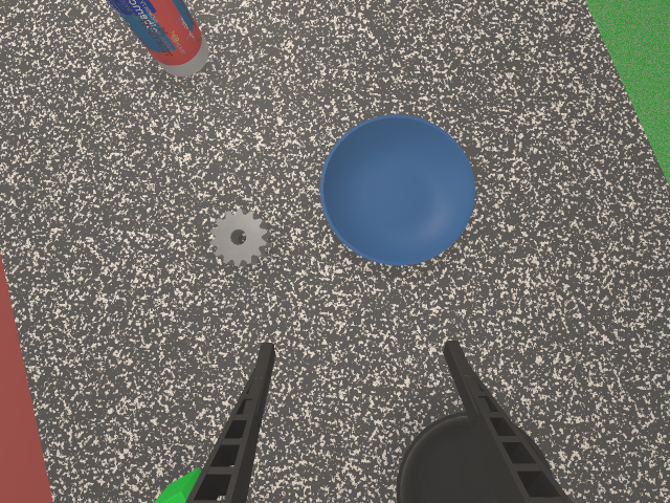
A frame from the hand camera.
Input: Estimate the distance from the camera to the surface at (200, 390). In millimetres, please. Roughly is fine.
Output: 257 millimeters
Input: Is the gear at (232, 234) out past 190 millimeters from the camera? Return a boolean.
Output: true
Input: How far does the bowl at (397, 190) lie from the point of view of this shot? In millimetres, please. Roughly is fine.
Output: 268 millimeters
Input: The surface at (407, 31) is how far from the camera? In millimetres, please. Roughly is fine.
Output: 287 millimeters
